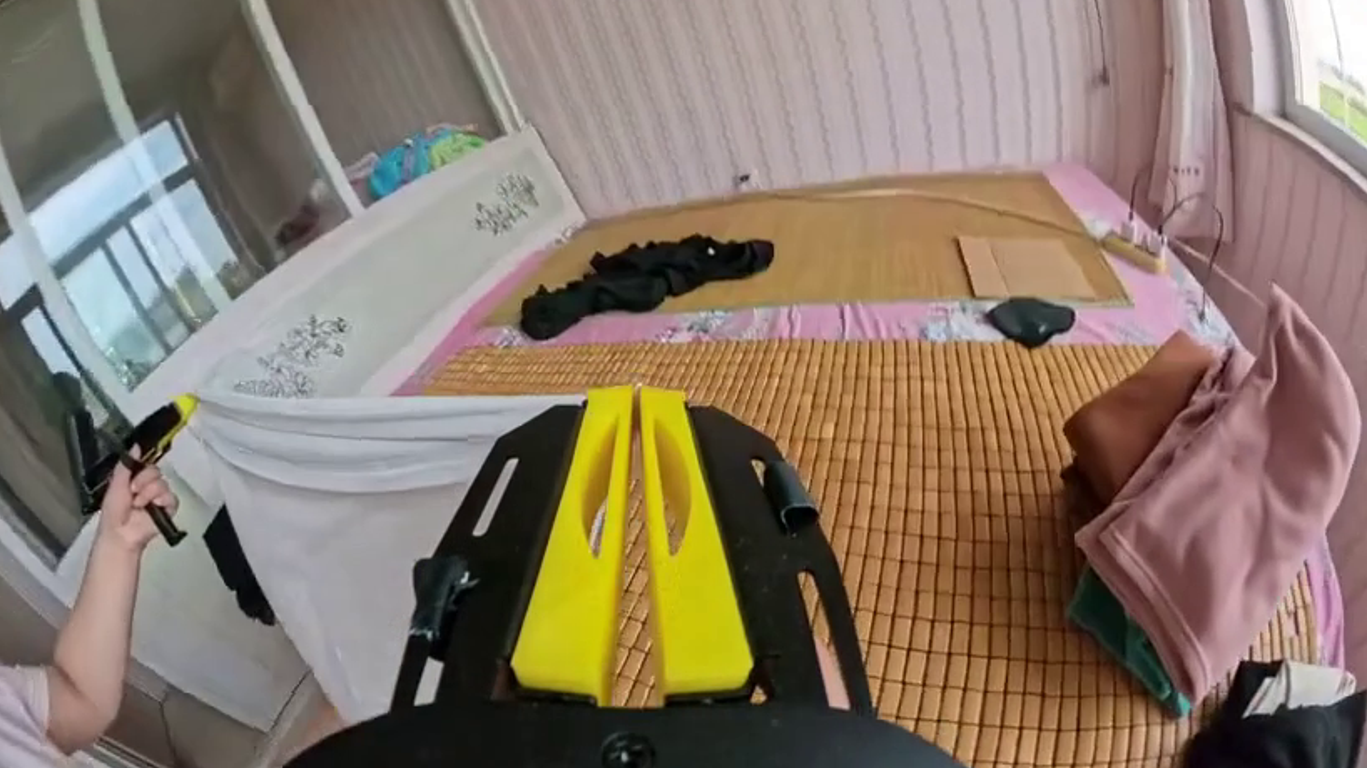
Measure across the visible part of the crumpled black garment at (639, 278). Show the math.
Actual span ≈ 74.8 cm
Edges: (520, 312), (768, 242)
Span in the image = sqrt((768 - 520)^2 + (312 - 242)^2) = 258 px
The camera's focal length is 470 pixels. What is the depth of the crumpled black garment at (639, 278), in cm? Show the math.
Distance = focal length * actual span / span in the image = 470 * 74.8 / 258 = 136.3 cm
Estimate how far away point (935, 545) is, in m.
0.502
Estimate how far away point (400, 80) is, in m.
1.805
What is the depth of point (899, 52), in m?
1.180
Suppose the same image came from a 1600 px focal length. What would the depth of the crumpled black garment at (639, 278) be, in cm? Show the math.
Distance = focal length * actual span / span in the image = 1600 * 74.8 / 258 = 463.9 cm
